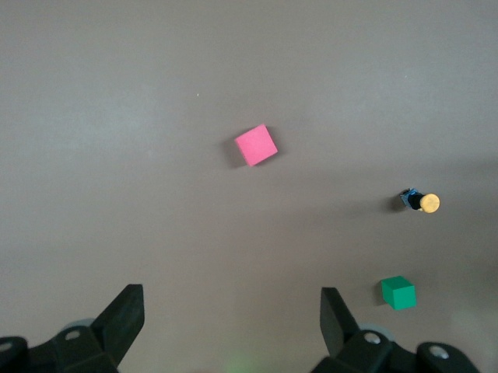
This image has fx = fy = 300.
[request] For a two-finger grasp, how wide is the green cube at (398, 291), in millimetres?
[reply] Roughly 69 millimetres.
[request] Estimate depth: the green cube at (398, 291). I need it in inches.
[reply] It's about 25.3 inches away.
